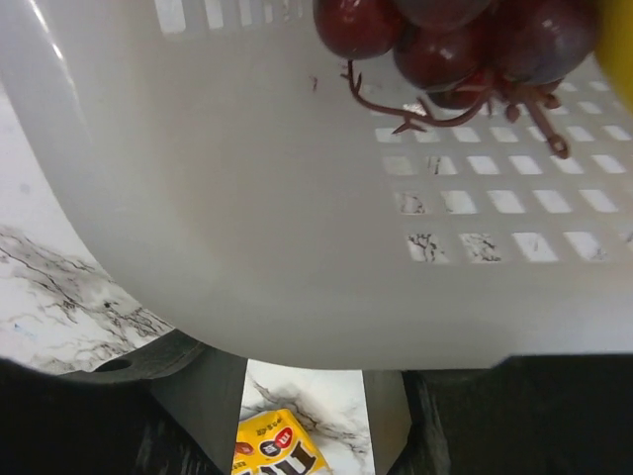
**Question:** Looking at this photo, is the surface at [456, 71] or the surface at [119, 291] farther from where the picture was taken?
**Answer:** the surface at [119, 291]

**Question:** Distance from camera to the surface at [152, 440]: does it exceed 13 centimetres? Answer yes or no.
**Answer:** no

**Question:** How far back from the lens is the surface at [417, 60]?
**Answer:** roughly 8.3 centimetres

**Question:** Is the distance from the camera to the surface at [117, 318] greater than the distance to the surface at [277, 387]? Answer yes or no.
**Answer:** no

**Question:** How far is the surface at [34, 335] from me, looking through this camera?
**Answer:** roughly 19.8 centimetres

